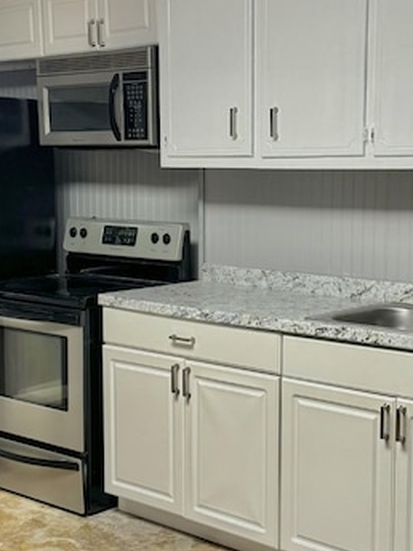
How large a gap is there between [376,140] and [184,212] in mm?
1246

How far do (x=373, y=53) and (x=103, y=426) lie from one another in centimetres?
175

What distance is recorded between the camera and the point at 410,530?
2.80m

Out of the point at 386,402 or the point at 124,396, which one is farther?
the point at 124,396

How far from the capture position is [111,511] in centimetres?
383

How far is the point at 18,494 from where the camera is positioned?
13.3 ft

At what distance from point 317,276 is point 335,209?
0.27m

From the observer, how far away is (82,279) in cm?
437

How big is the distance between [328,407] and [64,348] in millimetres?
1237

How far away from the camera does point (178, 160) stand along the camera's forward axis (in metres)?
3.77

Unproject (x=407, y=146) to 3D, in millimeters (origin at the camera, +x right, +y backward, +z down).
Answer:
(655, -3103, -418)

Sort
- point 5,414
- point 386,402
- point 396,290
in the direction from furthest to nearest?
point 5,414 > point 396,290 > point 386,402

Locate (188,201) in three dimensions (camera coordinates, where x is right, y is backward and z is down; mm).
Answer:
(-78, -4205, -324)

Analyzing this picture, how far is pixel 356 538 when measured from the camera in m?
2.94

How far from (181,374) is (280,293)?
1.86 feet

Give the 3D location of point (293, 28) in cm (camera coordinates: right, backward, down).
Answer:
(31, -335, -86)

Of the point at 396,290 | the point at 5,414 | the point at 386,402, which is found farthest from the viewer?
the point at 5,414

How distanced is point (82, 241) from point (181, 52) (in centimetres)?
117

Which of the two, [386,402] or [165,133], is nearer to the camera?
[386,402]

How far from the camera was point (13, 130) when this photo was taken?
4.39 meters

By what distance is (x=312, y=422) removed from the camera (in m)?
3.03

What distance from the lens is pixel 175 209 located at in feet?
14.0
